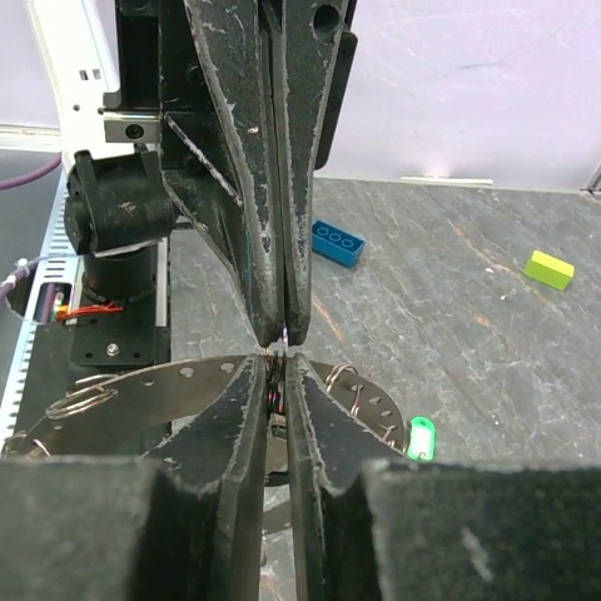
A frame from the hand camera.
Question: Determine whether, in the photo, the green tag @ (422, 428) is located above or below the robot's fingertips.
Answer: In the photo, the green tag @ (422, 428) is below the robot's fingertips.

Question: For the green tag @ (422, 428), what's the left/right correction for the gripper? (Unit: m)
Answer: Probably 0.124 meters right.

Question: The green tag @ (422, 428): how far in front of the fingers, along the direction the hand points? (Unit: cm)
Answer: Around 12.9 centimeters forward.

